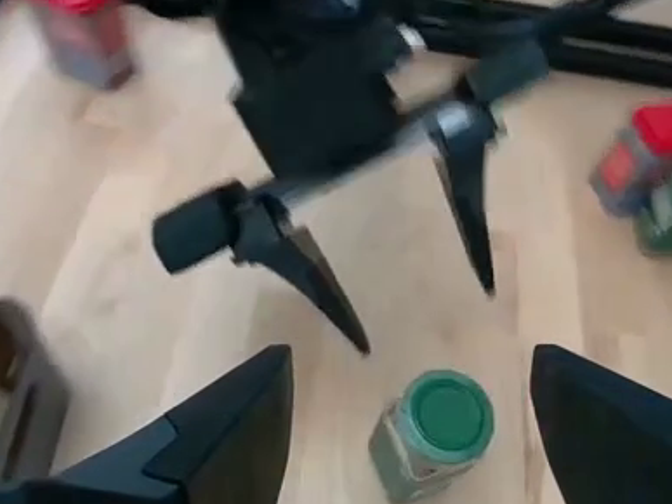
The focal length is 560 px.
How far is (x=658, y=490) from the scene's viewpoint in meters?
0.066

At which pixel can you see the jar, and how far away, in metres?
[438,431], 0.249 metres

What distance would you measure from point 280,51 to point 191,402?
181 mm

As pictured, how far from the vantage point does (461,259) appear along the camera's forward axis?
42.5 cm

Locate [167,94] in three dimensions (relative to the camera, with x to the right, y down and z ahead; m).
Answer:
(-0.145, -0.135, 0.498)

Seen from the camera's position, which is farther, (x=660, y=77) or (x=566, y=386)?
(x=660, y=77)

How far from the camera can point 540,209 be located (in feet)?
1.499

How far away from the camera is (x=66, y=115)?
47.7 cm

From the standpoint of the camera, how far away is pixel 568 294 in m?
0.415

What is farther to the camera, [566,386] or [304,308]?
[304,308]

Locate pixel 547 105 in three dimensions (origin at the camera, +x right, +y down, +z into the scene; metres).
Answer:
(0.199, -0.137, 0.525)

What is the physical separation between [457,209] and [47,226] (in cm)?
31.2

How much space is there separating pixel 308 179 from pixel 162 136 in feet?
0.851

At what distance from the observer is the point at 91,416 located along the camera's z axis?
1.135 feet

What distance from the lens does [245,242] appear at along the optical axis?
24.9cm

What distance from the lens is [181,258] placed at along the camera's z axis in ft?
0.812

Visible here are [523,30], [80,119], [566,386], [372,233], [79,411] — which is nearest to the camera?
[566,386]

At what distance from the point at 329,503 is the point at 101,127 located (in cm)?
34.5
